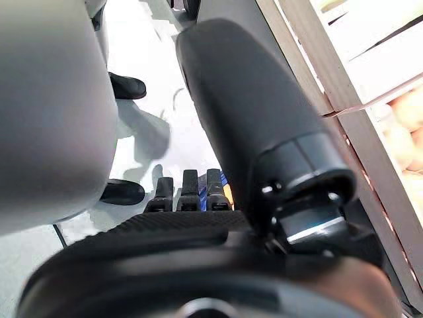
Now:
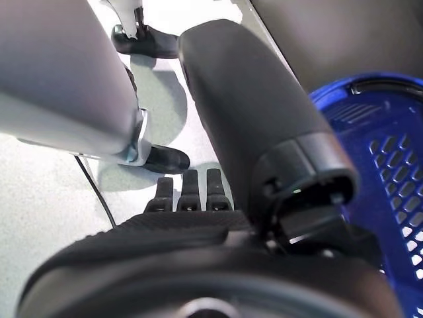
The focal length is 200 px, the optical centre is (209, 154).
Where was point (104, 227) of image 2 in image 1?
[79, 235]
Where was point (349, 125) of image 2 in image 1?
hidden
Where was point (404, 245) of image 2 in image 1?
hidden
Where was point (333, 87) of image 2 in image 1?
hidden
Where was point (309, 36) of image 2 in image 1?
hidden
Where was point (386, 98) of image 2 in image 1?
hidden
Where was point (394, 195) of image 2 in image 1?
hidden
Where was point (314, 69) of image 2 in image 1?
hidden
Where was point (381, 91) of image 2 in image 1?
hidden
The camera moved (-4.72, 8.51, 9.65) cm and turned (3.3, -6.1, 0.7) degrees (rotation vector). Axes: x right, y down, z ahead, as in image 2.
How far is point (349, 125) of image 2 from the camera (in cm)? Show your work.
Same point in image 1: hidden, so can't triangulate
Depth by eye ≈ 36.3 cm
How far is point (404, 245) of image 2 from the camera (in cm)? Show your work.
Same point in image 1: hidden, so can't triangulate
Depth by eye ≈ 36.3 cm
